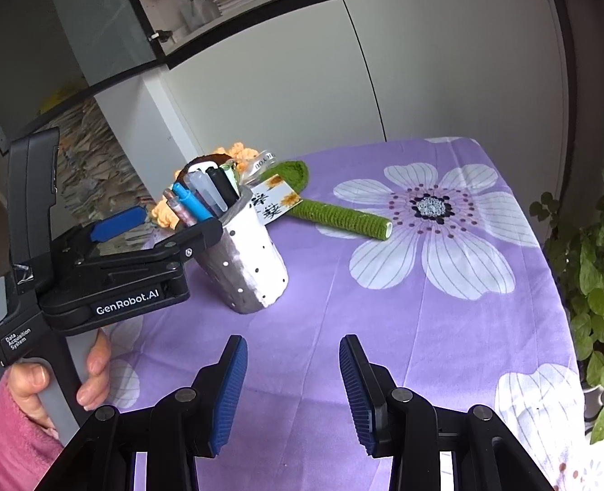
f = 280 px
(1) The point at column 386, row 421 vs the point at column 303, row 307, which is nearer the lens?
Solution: point at column 386, row 421
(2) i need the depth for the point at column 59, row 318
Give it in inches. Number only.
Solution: 3.6
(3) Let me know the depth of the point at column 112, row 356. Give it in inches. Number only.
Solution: 10.4
